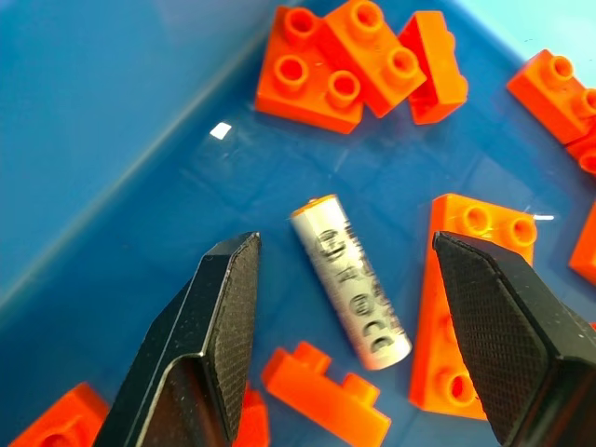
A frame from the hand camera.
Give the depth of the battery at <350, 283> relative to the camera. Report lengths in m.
0.102 meters.

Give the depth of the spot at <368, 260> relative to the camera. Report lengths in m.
0.117 meters.

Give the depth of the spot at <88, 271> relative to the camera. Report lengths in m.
0.096 meters.

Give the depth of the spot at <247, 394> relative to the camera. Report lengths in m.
0.099 meters.

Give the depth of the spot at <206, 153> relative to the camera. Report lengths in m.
0.110 meters.

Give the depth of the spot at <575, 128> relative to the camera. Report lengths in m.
0.138 meters.

